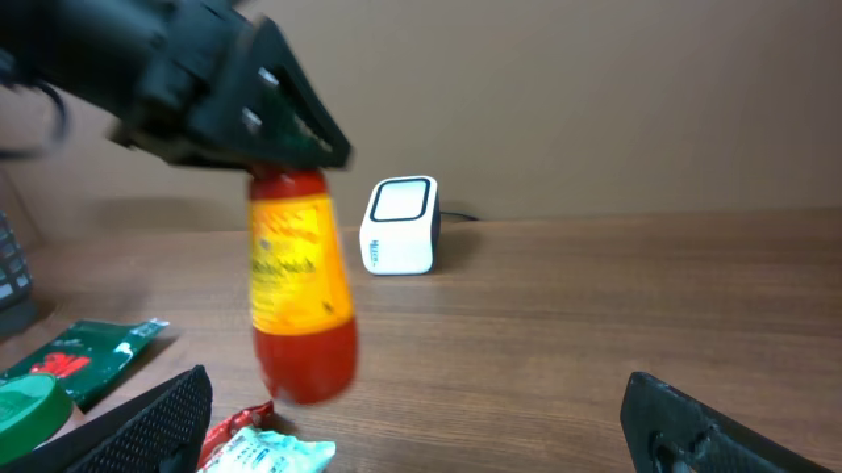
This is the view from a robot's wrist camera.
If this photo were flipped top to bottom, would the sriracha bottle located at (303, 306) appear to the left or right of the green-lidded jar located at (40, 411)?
right
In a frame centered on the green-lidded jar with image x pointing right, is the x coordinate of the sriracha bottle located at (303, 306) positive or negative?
positive
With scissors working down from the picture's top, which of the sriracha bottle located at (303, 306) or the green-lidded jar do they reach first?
the sriracha bottle
